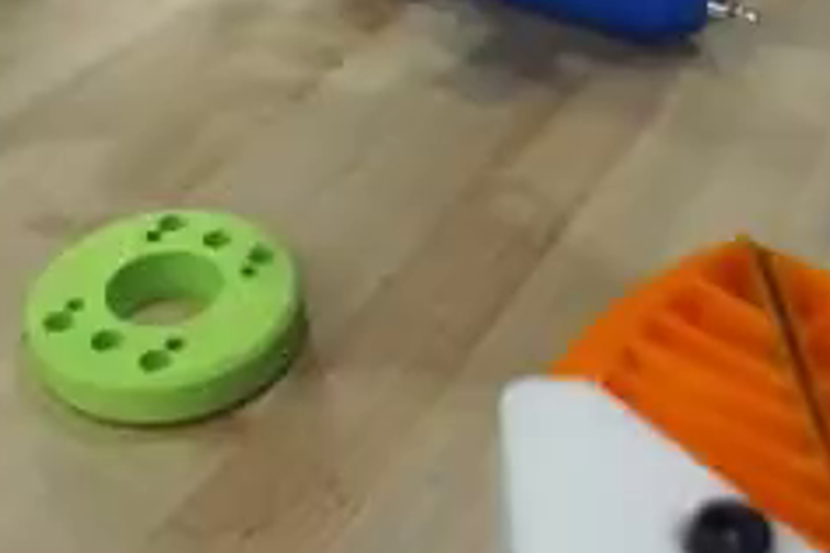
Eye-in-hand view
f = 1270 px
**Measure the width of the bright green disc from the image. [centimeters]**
8.8

